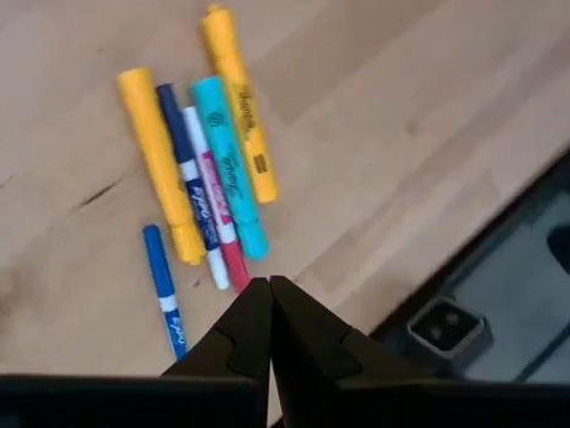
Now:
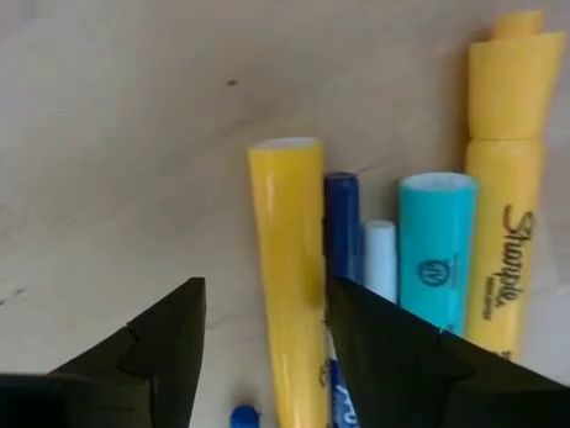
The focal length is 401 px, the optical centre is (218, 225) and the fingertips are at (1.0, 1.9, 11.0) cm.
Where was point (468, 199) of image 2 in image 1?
[217, 82]
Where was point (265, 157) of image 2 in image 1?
[125, 78]
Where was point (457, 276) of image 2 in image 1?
[224, 119]
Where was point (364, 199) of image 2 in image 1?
[177, 95]
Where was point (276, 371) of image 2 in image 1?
[159, 192]
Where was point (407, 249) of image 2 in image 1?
[201, 113]
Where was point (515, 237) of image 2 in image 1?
[243, 97]
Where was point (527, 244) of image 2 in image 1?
[251, 100]
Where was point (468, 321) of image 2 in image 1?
[239, 142]
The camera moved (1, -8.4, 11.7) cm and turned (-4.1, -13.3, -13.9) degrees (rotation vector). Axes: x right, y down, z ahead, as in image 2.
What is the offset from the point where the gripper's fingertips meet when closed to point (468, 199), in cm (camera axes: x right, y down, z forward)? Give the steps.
In image 1: (217, 82)
Lens distortion: small
With the camera's turn undone = (217, 82) rotated by (4.1, 13.3, 13.9) degrees = (353, 59)
Disparity in y = 59 - 199 = -140 px
Pixels from centre = 59 - 225 = -166 px
Depth = (focal length * move down - pixels from centre * move ahead) / disparity = (401 * (-8.4) - (-166) * 11.7) / (-140) = (-3368.4 - (-1942.2)) / (-140) = -1426.2 / (-140) = 10.2 cm
Right of the camera = (x - centre x) * depth / focal length = (468 - 218) * 10.2 / 401 = 6.4 cm
Down from the camera = (y - centre y) * depth / focal length = (199 - 225) * 10.2 / 401 = -0.7 cm
Offset = (right, down, depth) - fingertips = (6.4, -0.7, 10.2) - (1.0, 1.9, 11.0) = (5.4, -2.6, -0.8) cm
Is that point where the fingertips would close? no
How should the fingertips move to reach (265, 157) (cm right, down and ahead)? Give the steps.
In image 1: (125, 78)
Lens distortion: small
With the camera's turn undone = (125, 78) rotated by (4.1, 13.3, 13.9) degrees = (259, 40)
Disparity in y = 40 - 157 = -117 px
Pixels from centre = 40 - 225 = -185 px
Depth = (focal length * move down - pixels from centre * move ahead) / disparity = (401 * (-8.4) - (-185) * 11.7) / (-117) = (-3368.4 - (-2164.5)) / (-117) = -1203.9 / (-117) = 10.3 cm
Right of the camera = (x - centre x) * depth / focal length = (265 - 218) * 10.3 / 401 = 1.2 cm
Down from the camera = (y - centre y) * depth / focal length = (157 - 225) * 10.3 / 401 = -1.7 cm
Offset = (right, down, depth) - fingertips = (1.2, -1.7, 10.3) - (1.0, 1.9, 11.0) = (0.2, -3.6, -0.7) cm
Is that point where the fingertips would close? no
